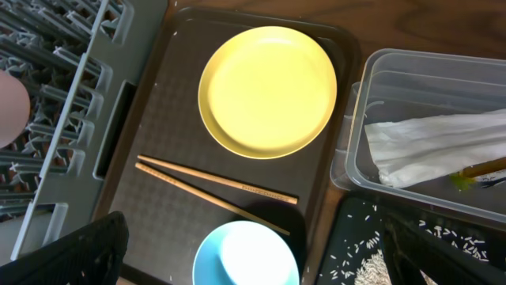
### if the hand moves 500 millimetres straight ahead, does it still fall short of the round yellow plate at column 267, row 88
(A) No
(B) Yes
(A)

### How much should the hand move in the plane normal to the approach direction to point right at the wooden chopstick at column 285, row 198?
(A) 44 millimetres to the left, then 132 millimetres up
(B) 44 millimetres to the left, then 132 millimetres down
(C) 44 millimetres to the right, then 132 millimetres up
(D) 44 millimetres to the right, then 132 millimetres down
(D)

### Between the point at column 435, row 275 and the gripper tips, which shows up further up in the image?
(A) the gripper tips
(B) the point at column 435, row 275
(A)

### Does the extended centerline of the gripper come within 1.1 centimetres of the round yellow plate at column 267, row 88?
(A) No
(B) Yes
(A)

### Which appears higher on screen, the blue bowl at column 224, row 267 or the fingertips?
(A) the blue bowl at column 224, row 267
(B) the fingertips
(B)

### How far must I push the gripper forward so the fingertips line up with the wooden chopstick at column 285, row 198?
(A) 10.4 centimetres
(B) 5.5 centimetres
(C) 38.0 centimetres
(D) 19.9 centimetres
(D)

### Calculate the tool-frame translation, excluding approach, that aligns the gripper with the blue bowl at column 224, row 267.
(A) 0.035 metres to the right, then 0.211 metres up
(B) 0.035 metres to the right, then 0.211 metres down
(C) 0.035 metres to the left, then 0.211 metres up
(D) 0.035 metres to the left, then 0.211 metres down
(D)

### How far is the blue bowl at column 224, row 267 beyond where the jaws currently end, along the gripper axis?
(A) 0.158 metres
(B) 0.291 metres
(A)

